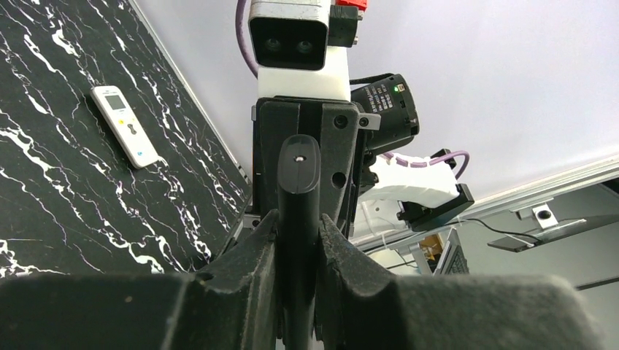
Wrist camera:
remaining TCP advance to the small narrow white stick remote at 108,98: 30.7 centimeters.
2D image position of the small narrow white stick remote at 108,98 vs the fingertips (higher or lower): Higher.
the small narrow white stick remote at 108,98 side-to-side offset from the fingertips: 28.9 centimeters left.
